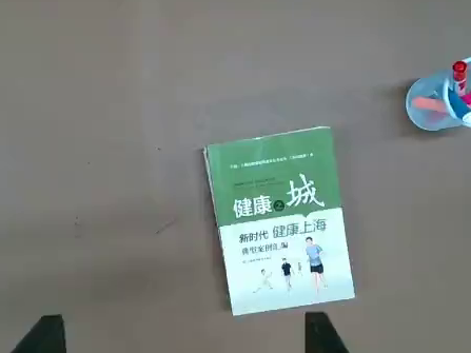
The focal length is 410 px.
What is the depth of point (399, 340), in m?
0.61
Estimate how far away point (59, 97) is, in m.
0.59
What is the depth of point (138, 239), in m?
0.60
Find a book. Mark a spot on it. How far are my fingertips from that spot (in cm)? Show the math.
Where the fingertips would meet: pixel (188, 315), depth ≈ 15.6 cm
Book: pixel (274, 183), depth ≈ 56.0 cm
Forward = object depth - fingertip depth = 56.0 - 15.6 = 40.4 cm
Right of the fingertips ≈ 9.5 cm
Down from the fingertips ≈ -3.9 cm
Total distance = sqrt(forward^2 + right^2 + down^2) = sqrt(40.4^2 + 9.5^2 + (-3.9)^2) = 41.7 cm
